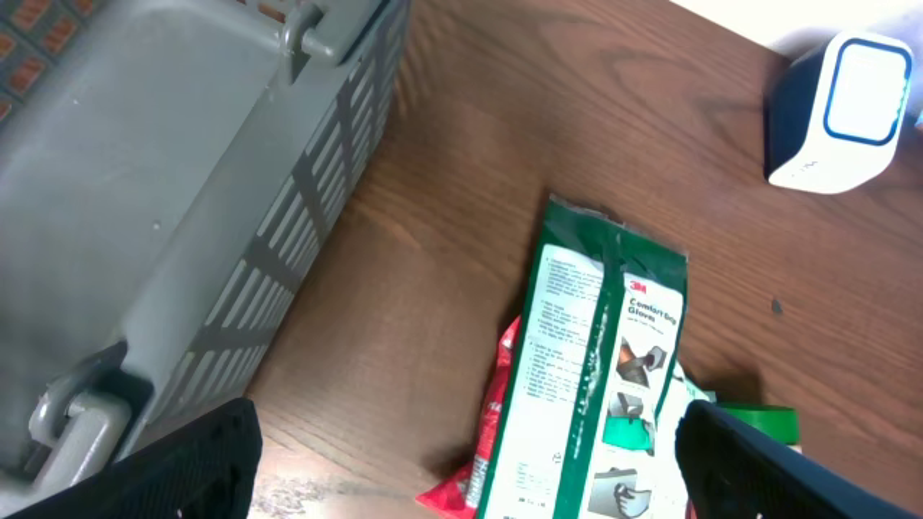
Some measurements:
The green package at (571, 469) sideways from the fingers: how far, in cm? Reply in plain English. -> Measured sideways from the fingers, the position of the green package is 7.6 cm right.
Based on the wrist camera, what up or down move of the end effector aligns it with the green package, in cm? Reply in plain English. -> According to the wrist camera, the green package sits relative to the claw's center line at 20.6 cm down.
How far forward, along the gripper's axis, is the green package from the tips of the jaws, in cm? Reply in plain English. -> Along the gripper's pointing direction, the green package lies ahead of the fingertips by 16.1 cm.
